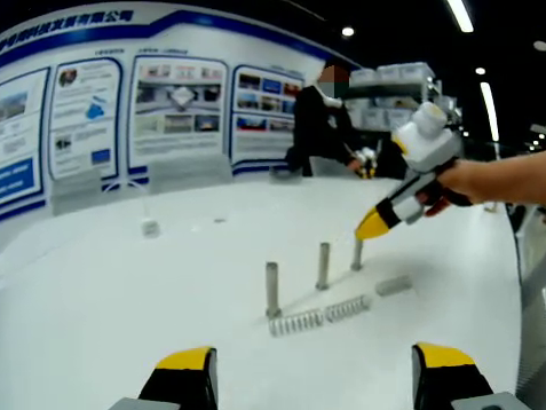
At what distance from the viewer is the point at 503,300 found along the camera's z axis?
0.195 m

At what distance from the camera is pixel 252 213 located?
2.087ft

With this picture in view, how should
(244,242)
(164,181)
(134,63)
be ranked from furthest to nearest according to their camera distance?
(134,63) > (164,181) > (244,242)

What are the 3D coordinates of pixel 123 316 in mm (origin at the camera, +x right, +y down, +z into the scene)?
(-176, 117, 215)

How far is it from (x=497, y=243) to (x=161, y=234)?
0.791 metres

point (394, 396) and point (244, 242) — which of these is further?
point (244, 242)

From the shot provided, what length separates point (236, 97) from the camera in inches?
92.71

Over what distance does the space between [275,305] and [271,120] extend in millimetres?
2678

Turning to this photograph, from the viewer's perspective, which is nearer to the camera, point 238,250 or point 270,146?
point 238,250

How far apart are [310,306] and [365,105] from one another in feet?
10.282

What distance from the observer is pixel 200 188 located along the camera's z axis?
112.4cm

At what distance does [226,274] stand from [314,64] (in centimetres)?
325.6

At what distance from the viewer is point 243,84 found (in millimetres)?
2362

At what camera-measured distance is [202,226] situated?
53.3 cm

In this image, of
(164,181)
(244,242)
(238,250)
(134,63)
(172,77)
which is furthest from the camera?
(172,77)

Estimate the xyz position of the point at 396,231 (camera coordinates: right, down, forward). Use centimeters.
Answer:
(27.5, 5.6, 48.9)

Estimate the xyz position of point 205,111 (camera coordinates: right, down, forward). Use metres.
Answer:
(-0.680, -0.919, 2.201)

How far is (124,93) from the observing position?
1671mm

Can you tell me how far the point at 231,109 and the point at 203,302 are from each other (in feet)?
7.896

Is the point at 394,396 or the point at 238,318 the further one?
the point at 238,318

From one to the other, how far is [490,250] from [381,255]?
11.37 inches

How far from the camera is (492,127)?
102.99 inches

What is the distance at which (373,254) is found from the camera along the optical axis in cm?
37.2
